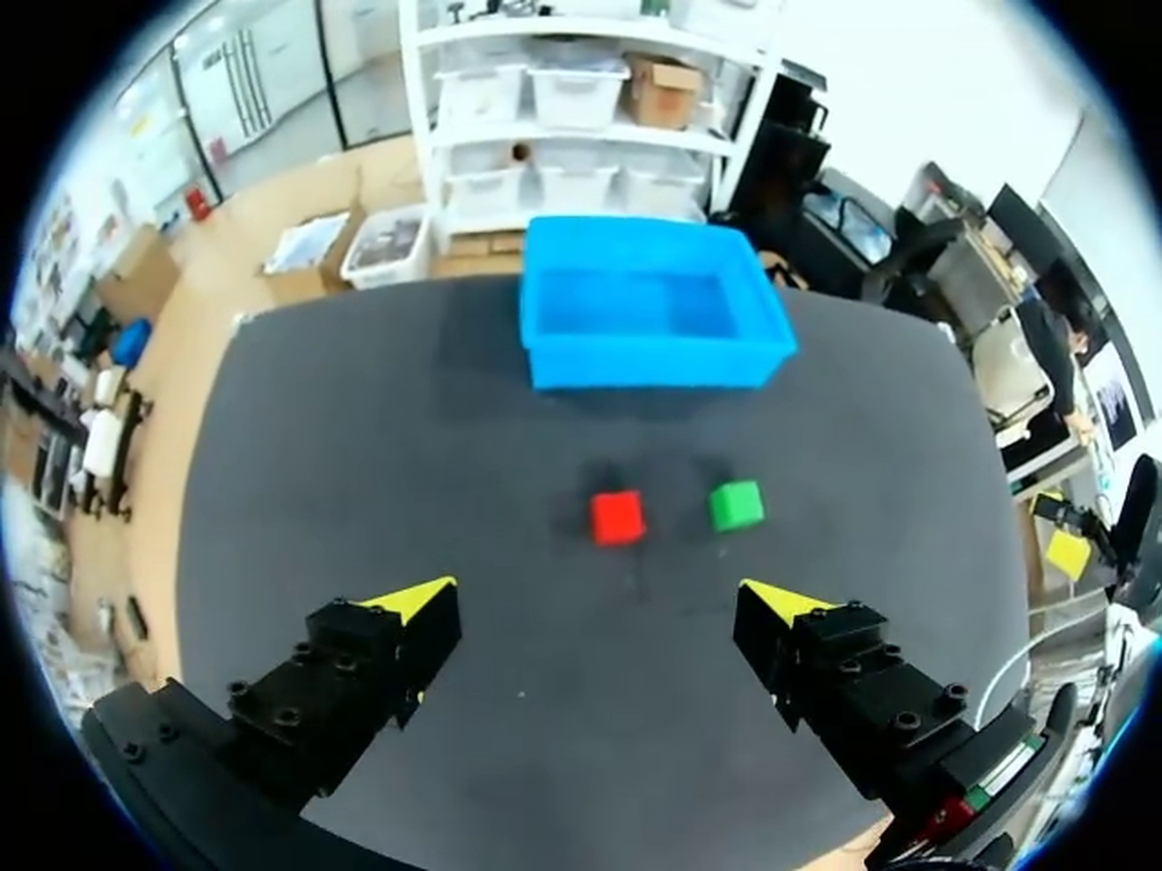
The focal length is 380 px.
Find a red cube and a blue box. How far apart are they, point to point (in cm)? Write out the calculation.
Red cube: pixel (620, 521), depth ≈ 25.9 cm
Blue box: pixel (630, 300), depth ≈ 37.7 cm
Difference in the image plane ≈ 20.3 cm
Depth difference = 37.7 − 25.9 = 11.8 cm
Distance = √(difference in the image plane² + depth difference²) = √(20.3² + 11.8²) = 23.5 cm
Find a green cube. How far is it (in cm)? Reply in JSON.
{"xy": [736, 503], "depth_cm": 27.4}
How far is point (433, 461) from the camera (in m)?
0.29
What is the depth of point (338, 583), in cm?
23.6
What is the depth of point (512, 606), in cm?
25.3
